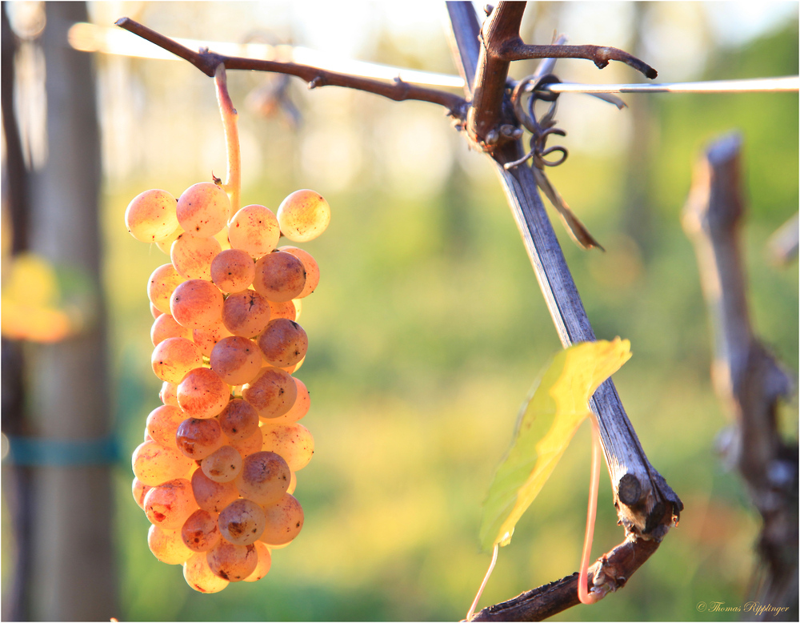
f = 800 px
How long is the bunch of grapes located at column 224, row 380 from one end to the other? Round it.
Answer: Approximately 12 centimetres.
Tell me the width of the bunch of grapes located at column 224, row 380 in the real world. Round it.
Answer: Approximately 4 centimetres.
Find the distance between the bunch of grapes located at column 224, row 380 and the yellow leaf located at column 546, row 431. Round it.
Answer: Approximately 9 centimetres.
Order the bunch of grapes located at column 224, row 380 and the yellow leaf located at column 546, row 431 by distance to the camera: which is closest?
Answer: The yellow leaf.
